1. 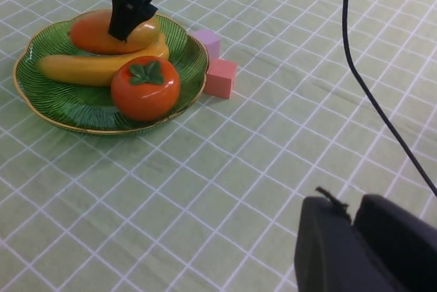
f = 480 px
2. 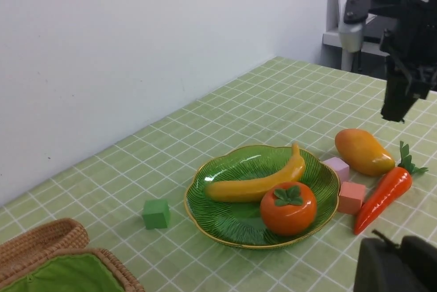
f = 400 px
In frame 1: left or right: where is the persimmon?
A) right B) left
B
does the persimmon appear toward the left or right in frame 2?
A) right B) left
A
